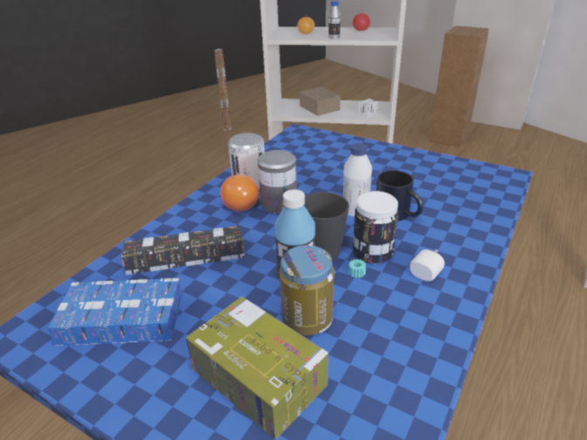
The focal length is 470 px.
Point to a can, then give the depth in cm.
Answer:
[276,179], 88.3 cm

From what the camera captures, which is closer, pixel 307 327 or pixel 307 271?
pixel 307 271

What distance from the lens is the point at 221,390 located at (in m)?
0.586

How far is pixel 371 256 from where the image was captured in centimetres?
78.0

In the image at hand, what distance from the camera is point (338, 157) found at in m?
1.134

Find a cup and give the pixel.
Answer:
(328, 227)

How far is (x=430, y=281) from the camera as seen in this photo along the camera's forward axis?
755 millimetres

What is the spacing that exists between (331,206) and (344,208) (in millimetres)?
32

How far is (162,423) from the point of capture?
560 millimetres

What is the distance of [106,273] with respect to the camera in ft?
2.610

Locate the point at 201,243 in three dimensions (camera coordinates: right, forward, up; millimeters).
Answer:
(-157, 796, -40)

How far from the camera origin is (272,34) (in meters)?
1.878

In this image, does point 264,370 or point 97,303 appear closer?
point 264,370

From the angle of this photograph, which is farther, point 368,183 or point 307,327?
point 368,183

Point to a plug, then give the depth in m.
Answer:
[426, 264], 0.738 m

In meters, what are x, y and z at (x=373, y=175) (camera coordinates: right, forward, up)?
(0.182, 1.056, 0.102)

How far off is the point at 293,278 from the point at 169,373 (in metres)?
0.210

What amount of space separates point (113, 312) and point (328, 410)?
13.06 inches

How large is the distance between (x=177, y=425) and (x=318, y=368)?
7.15 inches

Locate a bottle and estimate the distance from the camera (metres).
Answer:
[356, 175], 0.869 metres

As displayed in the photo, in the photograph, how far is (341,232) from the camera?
77.5 centimetres
